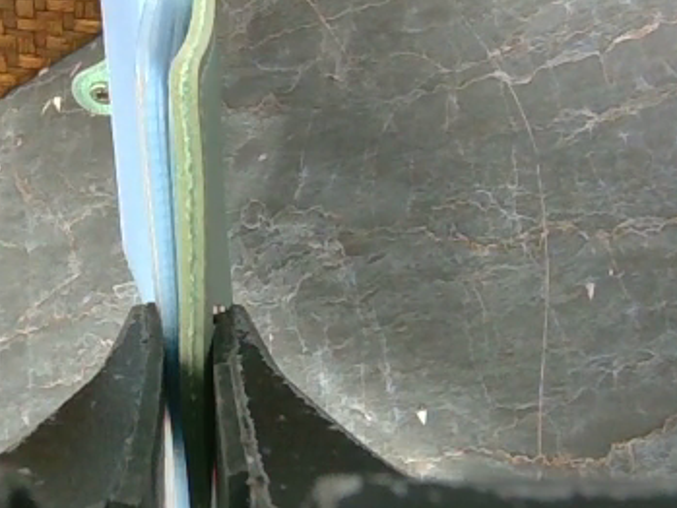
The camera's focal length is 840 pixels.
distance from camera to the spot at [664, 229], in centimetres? 23.4 cm
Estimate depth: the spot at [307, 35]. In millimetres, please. 308 mm
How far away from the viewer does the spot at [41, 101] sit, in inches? 14.5 in
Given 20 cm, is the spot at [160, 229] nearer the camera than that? Yes
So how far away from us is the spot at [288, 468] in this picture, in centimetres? 7.9 cm
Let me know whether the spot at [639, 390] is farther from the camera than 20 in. No
